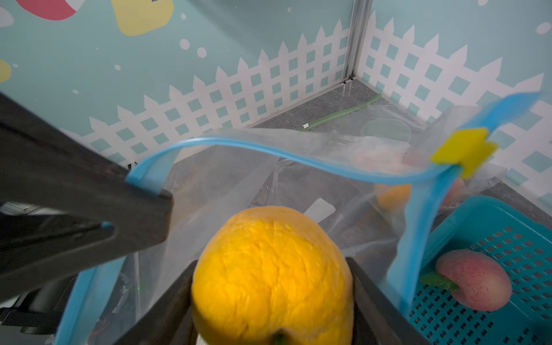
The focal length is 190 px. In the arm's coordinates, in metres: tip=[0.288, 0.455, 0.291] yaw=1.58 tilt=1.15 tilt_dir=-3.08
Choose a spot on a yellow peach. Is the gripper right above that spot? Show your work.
Yellow peach: at (272, 268)
Going straight down, the gripper lands at: (273, 277)
Error right in the picture ≈ 0.002 m
Error up in the picture ≈ -0.002 m
Picture right, in the arm's axes = (cos(yaw), sin(yaw)) = (cos(1.58), sin(1.58)) = (-0.009, 1.000)
Picture up, in the arm's axes = (-sin(yaw), cos(yaw)) = (-1.000, -0.009)
Move = error right × picture right + error up × picture up = 0.002 × (-0.009, 1.000) + (-0.002) × (-1.000, -0.009) = (0.002, 0.002) m
New position = tip + move = (0.288, 0.455) + (0.002, 0.002) = (0.290, 0.457) m
Distance to move = √(0.002² + 0.002²) = 0.003 m
Lined up (within 0.02 m)? 0.003 < 0.02, so yes
